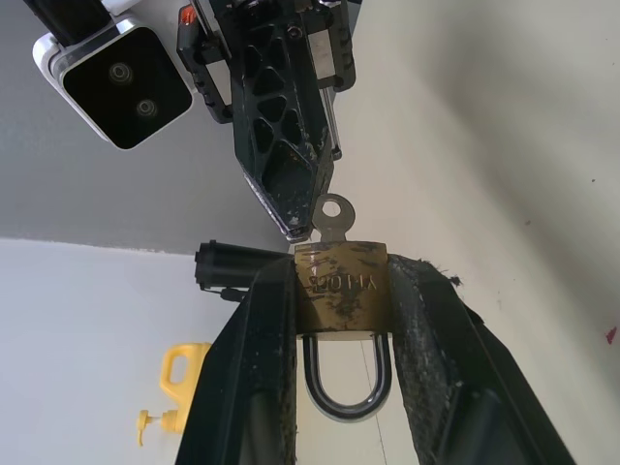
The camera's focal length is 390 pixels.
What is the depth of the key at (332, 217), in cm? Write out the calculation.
Real size ≈ 1.1 cm
Edge pixels: (313, 217), (355, 217)
Size in pixels = 355 − 313 = 42 px
Distance = focal length × real size / size in pixels = 390 × 1.1 / 42 = 10.2 cm
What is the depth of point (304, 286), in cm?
9.1
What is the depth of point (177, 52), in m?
0.135
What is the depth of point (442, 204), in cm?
28.0
